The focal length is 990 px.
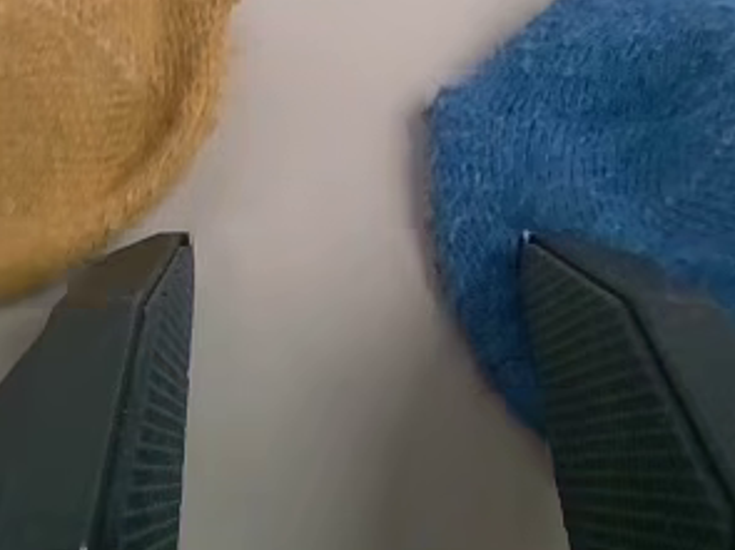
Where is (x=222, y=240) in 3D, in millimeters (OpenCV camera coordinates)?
(-16, -4, 109)

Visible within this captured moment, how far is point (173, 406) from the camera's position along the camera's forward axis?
9.1 cm

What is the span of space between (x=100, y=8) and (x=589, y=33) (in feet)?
0.212

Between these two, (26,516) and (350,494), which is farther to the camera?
(350,494)

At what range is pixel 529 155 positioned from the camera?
12.5 centimetres

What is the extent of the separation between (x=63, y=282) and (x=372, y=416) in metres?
0.035

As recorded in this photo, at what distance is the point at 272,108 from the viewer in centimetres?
11.9

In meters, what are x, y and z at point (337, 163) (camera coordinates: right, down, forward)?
(-0.004, -0.013, 0.115)

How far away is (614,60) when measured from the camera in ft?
0.422

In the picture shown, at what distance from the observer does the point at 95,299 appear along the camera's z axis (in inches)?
3.66

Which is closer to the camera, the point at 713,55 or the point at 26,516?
the point at 26,516

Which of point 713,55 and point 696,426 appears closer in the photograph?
point 696,426

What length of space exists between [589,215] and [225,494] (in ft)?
0.183

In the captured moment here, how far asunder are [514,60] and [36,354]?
0.074 m

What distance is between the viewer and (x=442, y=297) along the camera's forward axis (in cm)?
10.9

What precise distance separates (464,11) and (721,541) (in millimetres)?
82

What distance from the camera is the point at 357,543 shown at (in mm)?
92

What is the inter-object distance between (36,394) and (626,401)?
0.153 feet

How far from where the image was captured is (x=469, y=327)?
0.105 m

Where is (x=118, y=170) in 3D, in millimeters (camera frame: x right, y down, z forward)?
(-27, -11, 103)

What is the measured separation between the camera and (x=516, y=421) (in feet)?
0.332
